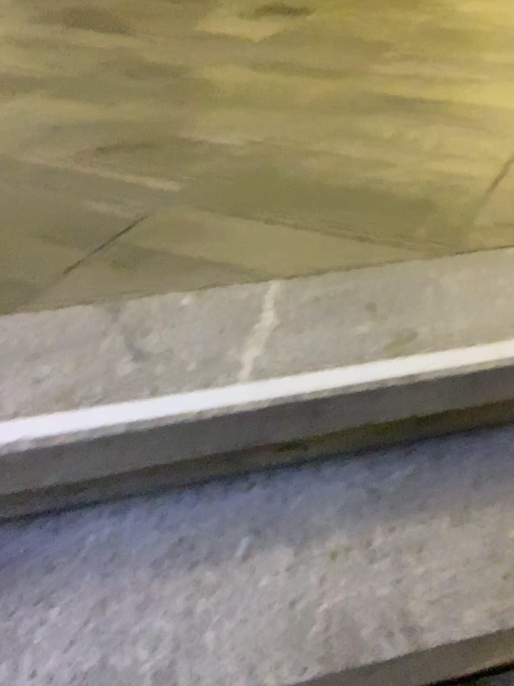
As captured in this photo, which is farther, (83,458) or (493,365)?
(493,365)

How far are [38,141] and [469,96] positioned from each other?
1.23m

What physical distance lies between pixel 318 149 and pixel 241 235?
0.52 meters

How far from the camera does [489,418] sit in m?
1.40

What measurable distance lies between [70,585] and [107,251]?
2.25 ft

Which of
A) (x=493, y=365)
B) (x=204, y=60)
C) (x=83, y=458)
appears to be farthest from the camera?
(x=204, y=60)

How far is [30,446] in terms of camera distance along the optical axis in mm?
1143

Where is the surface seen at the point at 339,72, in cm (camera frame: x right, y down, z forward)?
(26, -85, 273)

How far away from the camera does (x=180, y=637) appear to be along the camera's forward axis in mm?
1056

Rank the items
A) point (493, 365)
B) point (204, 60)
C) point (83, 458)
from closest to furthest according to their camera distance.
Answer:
1. point (83, 458)
2. point (493, 365)
3. point (204, 60)

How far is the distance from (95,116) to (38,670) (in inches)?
63.9

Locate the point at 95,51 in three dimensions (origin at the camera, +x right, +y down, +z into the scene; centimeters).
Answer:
(-54, -97, 293)

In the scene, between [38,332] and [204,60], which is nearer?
[38,332]

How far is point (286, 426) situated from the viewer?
1237mm

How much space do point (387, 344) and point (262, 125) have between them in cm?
110

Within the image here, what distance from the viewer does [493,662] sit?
1.12m

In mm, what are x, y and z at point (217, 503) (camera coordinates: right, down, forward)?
(-57, 232, 1258)

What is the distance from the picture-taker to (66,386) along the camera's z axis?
1.25m

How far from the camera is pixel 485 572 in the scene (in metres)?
1.14

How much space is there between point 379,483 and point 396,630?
269 millimetres

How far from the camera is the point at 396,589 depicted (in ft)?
3.66

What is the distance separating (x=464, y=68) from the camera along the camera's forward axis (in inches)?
110
